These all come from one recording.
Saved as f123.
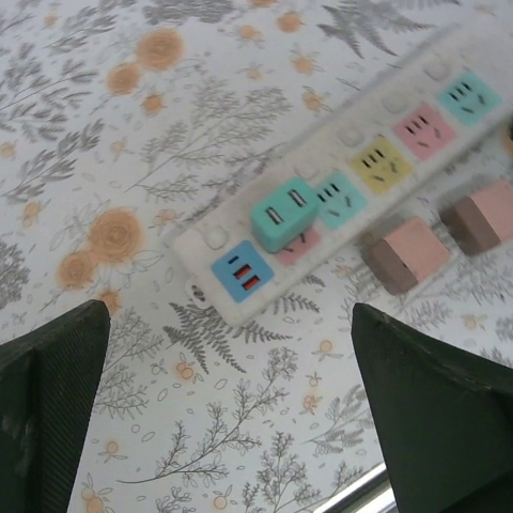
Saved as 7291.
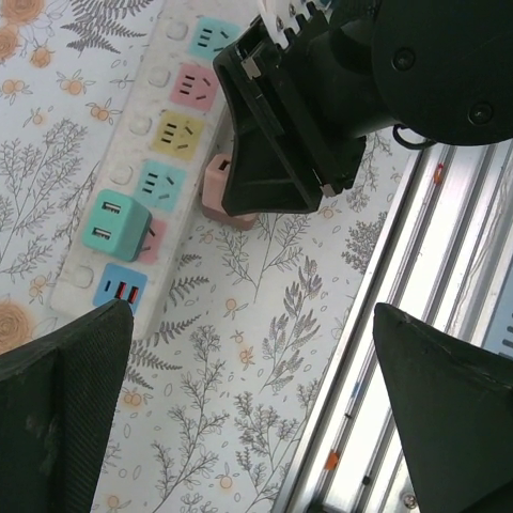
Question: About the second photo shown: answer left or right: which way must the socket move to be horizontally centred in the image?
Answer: right

